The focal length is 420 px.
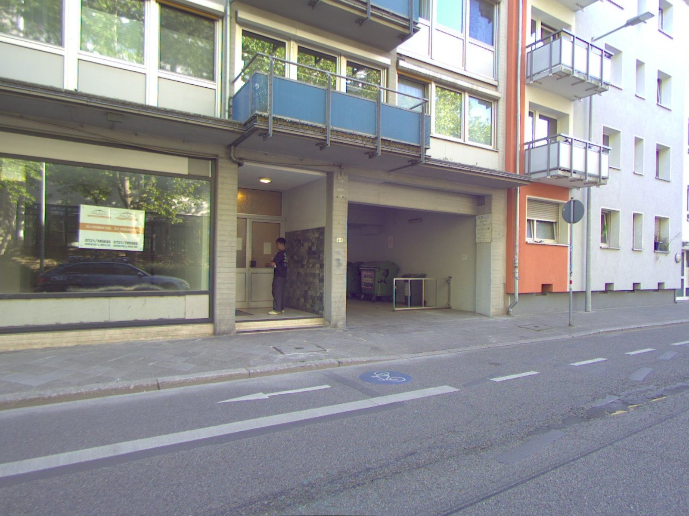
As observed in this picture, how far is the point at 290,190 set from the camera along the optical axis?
1119cm

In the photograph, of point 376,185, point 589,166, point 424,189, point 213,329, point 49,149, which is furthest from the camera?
point 589,166

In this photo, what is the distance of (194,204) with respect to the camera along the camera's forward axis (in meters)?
8.93

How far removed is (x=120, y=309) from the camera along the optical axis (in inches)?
288

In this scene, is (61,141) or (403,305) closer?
(61,141)

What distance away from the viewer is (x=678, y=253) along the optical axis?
1930 cm

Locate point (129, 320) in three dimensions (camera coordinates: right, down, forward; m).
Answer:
(-3.80, 1.07, 7.36)

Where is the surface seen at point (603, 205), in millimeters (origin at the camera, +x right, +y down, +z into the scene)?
(9089, -1770, 15217)

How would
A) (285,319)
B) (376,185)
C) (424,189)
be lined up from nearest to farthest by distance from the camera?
(285,319), (376,185), (424,189)

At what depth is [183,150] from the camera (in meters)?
7.85

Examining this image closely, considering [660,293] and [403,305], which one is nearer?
[403,305]

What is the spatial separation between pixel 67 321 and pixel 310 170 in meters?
5.45

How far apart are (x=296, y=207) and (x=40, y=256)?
1312cm

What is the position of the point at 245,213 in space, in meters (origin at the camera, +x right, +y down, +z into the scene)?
(-2.57, -1.09, 10.91)

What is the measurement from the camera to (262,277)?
11.2m

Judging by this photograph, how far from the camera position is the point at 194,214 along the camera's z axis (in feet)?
29.0

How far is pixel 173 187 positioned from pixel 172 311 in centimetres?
291

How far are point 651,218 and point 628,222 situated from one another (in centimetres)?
234

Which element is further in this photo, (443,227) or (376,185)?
(443,227)

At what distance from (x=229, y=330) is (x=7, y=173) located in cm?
445

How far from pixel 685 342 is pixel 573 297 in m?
5.68

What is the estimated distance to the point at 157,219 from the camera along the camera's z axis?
1436cm

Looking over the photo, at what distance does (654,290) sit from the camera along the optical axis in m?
17.5
